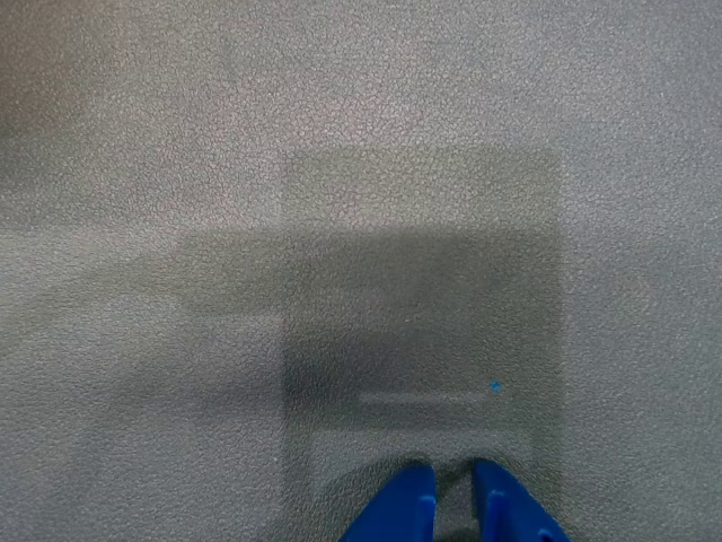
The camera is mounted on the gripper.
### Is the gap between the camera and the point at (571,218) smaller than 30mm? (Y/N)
N

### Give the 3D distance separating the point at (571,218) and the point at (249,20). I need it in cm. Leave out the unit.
4.4

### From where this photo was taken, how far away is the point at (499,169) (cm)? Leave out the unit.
4.5

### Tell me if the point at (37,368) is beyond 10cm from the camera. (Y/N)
N

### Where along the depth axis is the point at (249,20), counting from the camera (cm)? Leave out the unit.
4.6

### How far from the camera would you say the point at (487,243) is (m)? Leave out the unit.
0.045

